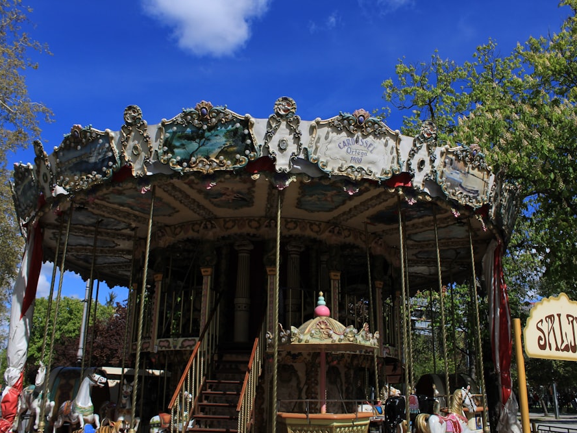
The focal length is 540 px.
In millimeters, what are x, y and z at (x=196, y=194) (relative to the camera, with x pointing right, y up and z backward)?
(-1950, 471, -11635)

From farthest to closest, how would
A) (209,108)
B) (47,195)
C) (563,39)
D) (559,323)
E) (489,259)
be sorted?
1. (563,39)
2. (489,259)
3. (47,195)
4. (209,108)
5. (559,323)

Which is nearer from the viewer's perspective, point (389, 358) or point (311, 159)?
point (311, 159)

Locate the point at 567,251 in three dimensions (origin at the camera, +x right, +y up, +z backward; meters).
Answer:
(7.19, -0.90, -13.94)

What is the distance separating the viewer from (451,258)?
16.4m

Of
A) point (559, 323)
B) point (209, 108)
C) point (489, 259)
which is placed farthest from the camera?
point (489, 259)

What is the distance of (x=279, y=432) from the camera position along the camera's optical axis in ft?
30.3

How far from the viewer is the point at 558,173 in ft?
46.7

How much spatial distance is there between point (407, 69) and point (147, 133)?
1649 cm

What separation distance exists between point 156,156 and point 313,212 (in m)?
4.37

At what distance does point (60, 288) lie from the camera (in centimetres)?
1178

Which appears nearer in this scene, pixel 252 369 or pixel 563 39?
pixel 252 369

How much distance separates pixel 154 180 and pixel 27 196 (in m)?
3.94

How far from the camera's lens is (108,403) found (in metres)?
11.7

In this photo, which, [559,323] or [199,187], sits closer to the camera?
[559,323]

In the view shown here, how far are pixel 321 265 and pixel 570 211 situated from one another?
23.2 ft

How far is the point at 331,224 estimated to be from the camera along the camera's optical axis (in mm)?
13425

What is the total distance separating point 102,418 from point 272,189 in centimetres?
626

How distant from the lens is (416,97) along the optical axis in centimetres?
2265

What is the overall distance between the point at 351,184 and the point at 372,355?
4.50m

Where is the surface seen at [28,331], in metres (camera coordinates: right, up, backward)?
(-5.56, -2.46, -11.74)

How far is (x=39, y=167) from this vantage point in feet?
36.3

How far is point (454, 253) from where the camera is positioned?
52.2 ft
